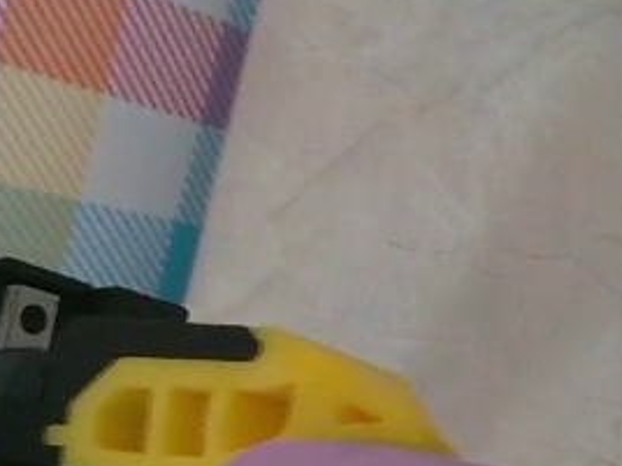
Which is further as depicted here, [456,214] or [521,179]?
[456,214]

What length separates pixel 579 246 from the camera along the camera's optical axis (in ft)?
1.41

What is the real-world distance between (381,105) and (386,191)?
0.186 feet

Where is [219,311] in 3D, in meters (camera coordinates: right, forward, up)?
(-0.069, 0.696, -0.061)

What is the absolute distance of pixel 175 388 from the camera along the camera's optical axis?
142 mm

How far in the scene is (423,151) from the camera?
0.54m

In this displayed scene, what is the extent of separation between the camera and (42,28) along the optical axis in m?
0.73

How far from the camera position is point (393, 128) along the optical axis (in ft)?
1.85

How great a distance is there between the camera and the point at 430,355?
0.50 metres

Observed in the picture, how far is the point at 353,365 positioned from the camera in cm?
13.4

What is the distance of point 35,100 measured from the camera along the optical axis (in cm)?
73.2

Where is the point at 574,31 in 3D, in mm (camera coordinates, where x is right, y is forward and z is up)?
(131, 460, 100)

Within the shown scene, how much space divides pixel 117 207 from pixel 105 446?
0.65 m

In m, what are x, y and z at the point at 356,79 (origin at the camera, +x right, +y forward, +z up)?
(0.030, 0.607, 0.098)

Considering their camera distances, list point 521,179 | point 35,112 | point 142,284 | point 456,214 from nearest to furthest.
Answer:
point 521,179 < point 456,214 < point 35,112 < point 142,284

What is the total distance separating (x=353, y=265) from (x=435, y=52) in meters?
0.14

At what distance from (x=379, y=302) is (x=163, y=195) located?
0.32 metres

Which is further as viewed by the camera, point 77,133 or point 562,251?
point 77,133

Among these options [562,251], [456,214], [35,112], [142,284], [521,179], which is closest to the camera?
[562,251]

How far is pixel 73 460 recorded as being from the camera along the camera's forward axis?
146 mm

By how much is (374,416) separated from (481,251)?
1.192 feet

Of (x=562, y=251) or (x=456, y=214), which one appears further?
(x=456, y=214)

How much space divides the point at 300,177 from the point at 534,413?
0.880 feet
